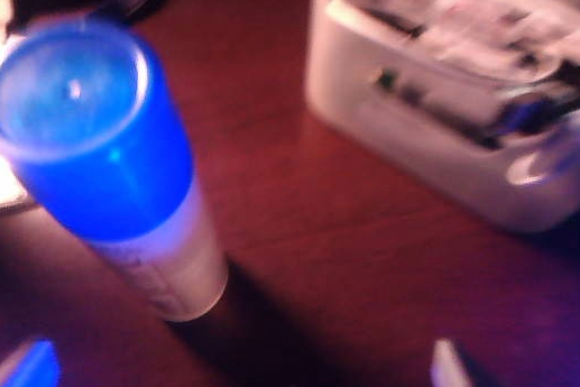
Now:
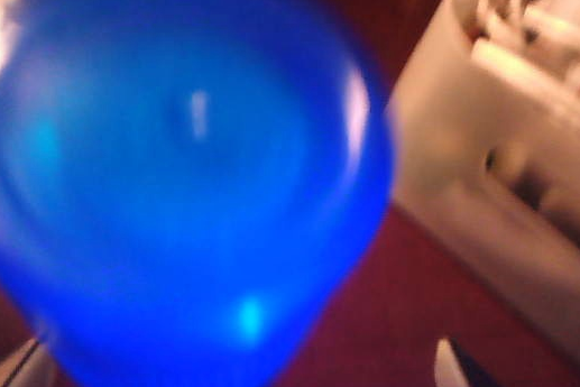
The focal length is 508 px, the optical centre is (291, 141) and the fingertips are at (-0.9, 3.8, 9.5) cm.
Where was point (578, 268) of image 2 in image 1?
[456, 144]
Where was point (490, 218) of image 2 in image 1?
[393, 123]
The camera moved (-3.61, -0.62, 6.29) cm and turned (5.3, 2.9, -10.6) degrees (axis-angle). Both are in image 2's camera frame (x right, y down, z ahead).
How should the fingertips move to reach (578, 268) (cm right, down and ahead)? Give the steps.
Same point in image 1: (456, 144)
Lens distortion: small
With the camera's turn undone = (456, 144) rotated by (-5.3, -2.9, 10.6) degrees = (422, 218)
Parallax in x = 422 - 578 = -156 px
Pixels from centre = 422 - 291 = 131 px
Depth = (focal length * move right - pixels from centre * move ahead) / parallax = (508 * (-3.61) - 131 * 6.29) / (-156) = (-1833.88 - 823.99) / (-156) = -2657.87 / (-156) = 17.0 cm
Right of the camera = (x - centre x) * depth / focal length = (578 - 291) * 17.0 / 508 = 9.6 cm
Down from the camera = (y - centre y) * depth / focal length = (268 - 141) * 17.0 / 508 = 4.2 cm
Offset = (right, down, depth) - fingertips = (9.6, 4.2, 17.0) - (-0.9, 3.8, 9.5) = (10.5, 0.4, 7.5) cm
Is that point where the fingertips would close? no
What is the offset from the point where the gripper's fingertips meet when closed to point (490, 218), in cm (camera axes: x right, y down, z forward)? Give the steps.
Same point in image 1: (393, 123)
Lens distortion: small
With the camera's turn undone = (393, 123) rotated by (-5.3, -2.9, 10.6) degrees = (364, 186)
Parallax in x = 364 - 490 = -126 px
Pixels from centre = 364 - 291 = 73 px
Depth = (focal length * move right - pixels from centre * move ahead) / parallax = (508 * (-3.61) - 73 * 6.29) / (-126) = (-1833.88 - 459.17) / (-126) = -2293.05 / (-126) = 18.2 cm
Right of the camera = (x - centre x) * depth / focal length = (490 - 291) * 18.2 / 508 = 7.1 cm
Down from the camera = (y - centre y) * depth / focal length = (218 - 141) * 18.2 / 508 = 2.8 cm
Offset = (right, down, depth) - fingertips = (7.1, 2.8, 18.2) - (-0.9, 3.8, 9.5) = (8.0, -1.0, 8.7) cm
Is that point where the fingertips would close? no
